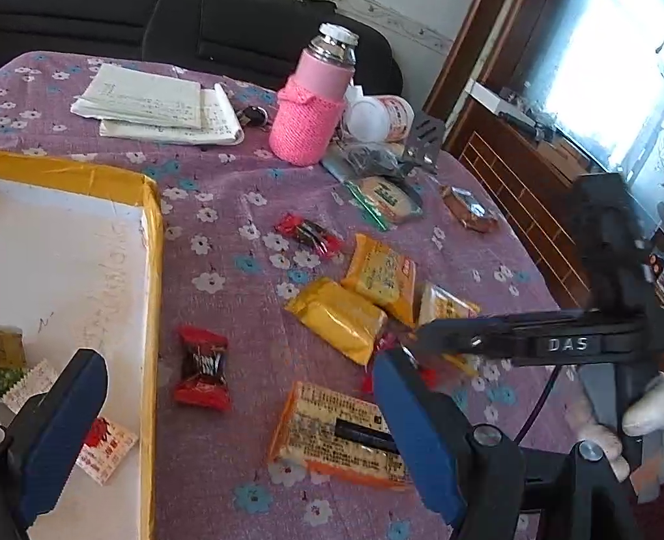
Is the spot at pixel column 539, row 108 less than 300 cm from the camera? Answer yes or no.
yes
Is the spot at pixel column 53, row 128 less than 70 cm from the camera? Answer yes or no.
yes
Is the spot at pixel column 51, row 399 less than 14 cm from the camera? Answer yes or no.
yes
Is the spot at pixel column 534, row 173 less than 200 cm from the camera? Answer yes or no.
yes
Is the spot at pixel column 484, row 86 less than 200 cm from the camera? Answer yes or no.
yes
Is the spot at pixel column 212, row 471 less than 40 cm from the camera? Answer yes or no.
yes
